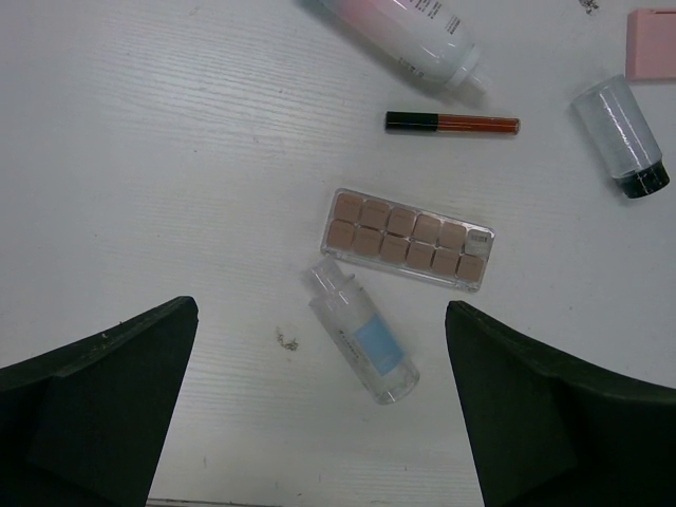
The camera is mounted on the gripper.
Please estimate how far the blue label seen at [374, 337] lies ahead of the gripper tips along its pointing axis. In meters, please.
0.060
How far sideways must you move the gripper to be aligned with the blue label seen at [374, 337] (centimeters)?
3.3 right
